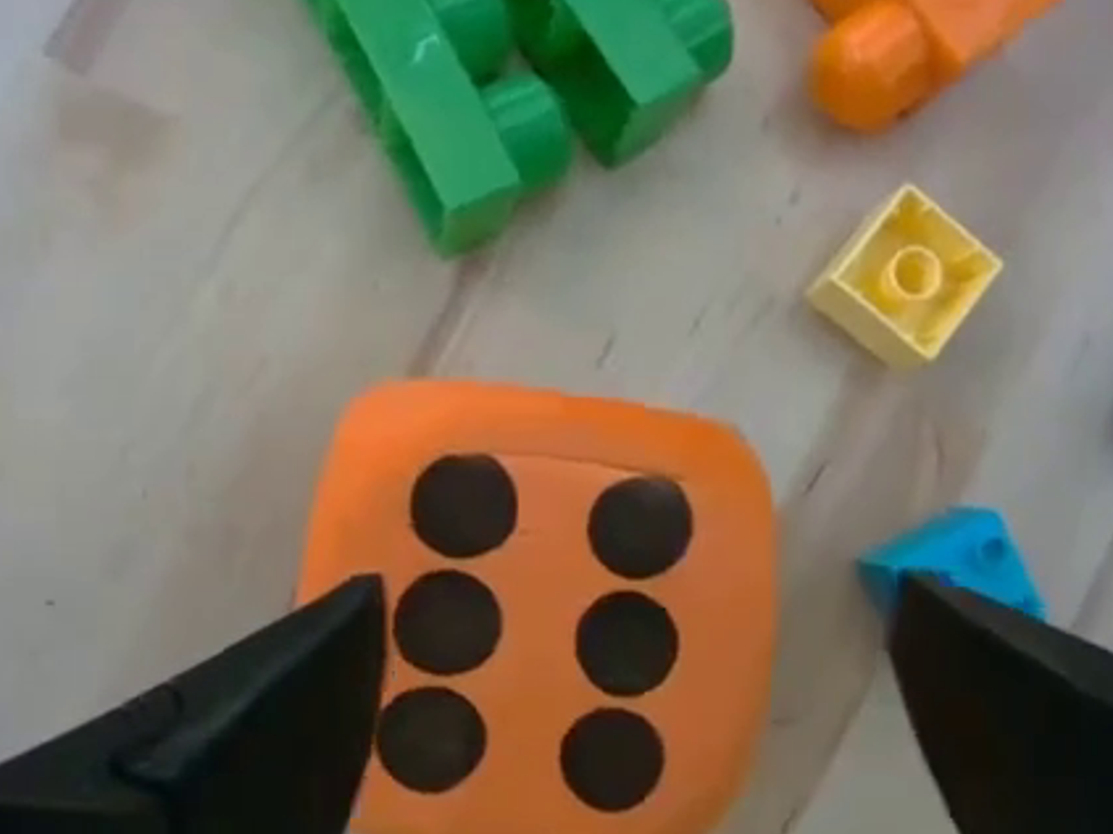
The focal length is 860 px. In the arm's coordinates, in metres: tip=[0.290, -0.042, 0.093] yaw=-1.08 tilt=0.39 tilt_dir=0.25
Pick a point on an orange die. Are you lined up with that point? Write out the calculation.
Orange die: pixel (540, 619)
Where the gripper would land: (613, 581)
Offset right in the image ≈ -0.012 m
Offset up in the image ≈ -0.005 m
Image right, in the arm's axes = (cos(yaw), sin(yaw)) = (cos(-1.08), sin(-1.08)) = (0.471, -0.882)
Image up, in the arm's axes = (-sin(yaw), cos(yaw)) = (0.882, 0.471)
Move = offset right × image right + offset up × image up = -0.012 × (0.471, -0.882) + (-0.005) × (0.882, 0.471) = (-0.010, 0.008) m
New position = tip + move = (0.290, -0.042) + (-0.010, 0.008) = (0.280, -0.034) m
Length of the move = √((-0.010)² + 0.008²) = 0.013 m
Lined up (within 0.02 m)? 0.013 < 0.02, so yes
